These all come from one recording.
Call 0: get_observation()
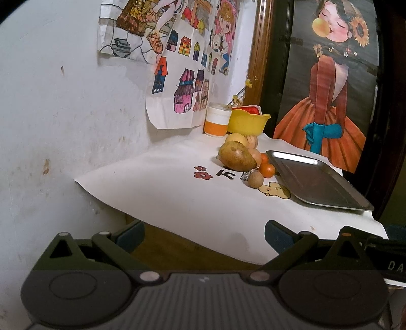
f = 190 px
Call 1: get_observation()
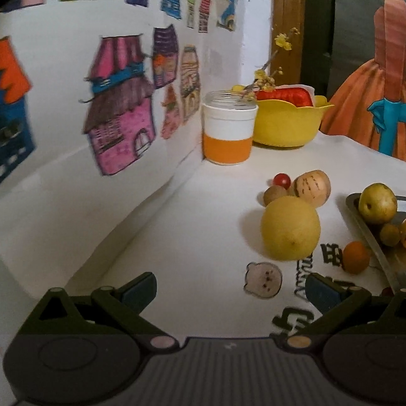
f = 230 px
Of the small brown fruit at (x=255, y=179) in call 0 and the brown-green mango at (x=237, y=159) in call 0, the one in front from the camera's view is the small brown fruit.
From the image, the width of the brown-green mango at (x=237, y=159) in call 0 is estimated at 5.4 cm.
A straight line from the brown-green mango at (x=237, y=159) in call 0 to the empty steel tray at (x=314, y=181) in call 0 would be 20.9 cm long.
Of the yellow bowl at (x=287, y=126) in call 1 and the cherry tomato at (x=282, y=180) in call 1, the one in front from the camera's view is the cherry tomato.
